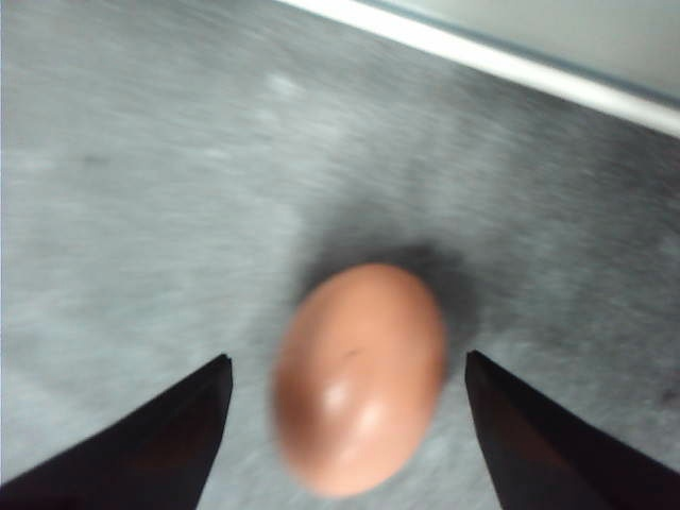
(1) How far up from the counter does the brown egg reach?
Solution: 1.4 inches
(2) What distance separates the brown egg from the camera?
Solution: 4.4 inches
